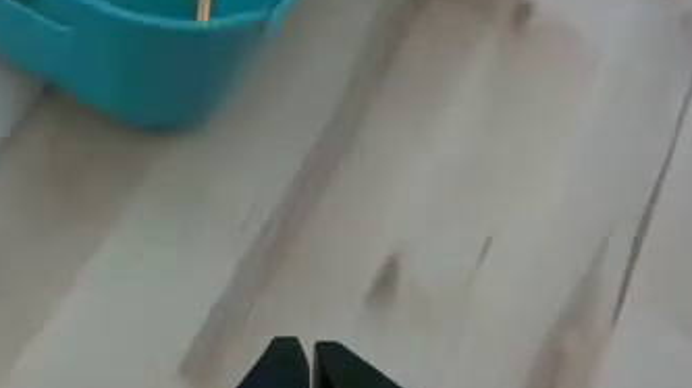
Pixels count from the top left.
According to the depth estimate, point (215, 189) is 9.5 inches from the camera.
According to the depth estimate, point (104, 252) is 8.7 inches from the camera.
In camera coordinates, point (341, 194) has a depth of 10.1 inches.
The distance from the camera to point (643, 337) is 10.5 inches.
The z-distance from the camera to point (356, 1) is 11.7 inches.
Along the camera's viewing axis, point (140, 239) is 8.9 inches out.
